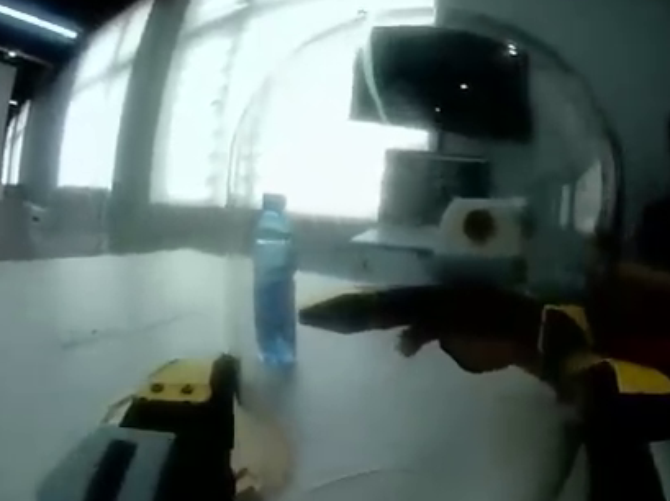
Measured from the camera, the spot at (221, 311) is 2.1 ft away.
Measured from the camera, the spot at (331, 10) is 4.8 ft away.
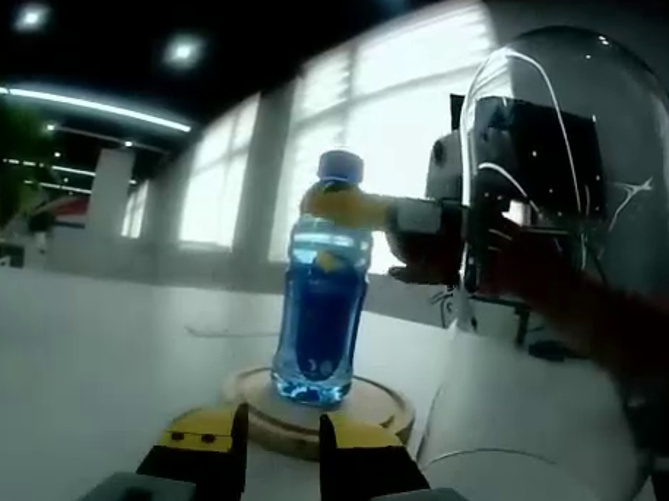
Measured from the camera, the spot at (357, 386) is 1.0 ft away.
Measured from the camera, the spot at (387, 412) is 0.8 ft away.
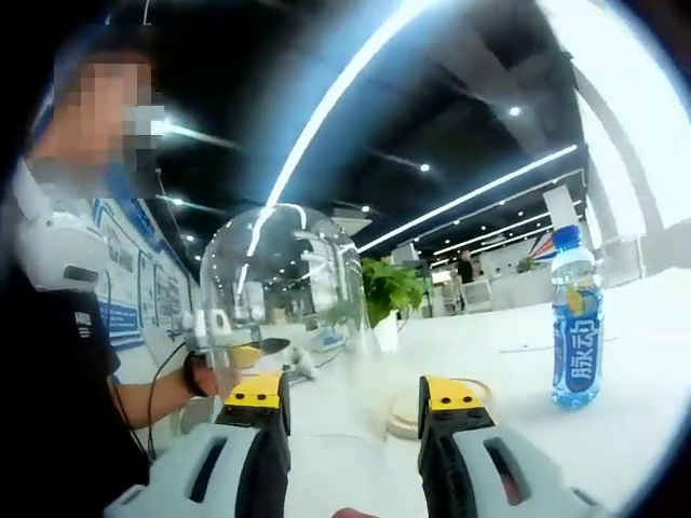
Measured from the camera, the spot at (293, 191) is 11.1 ft away.
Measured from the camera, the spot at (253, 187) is 9.8 ft away.
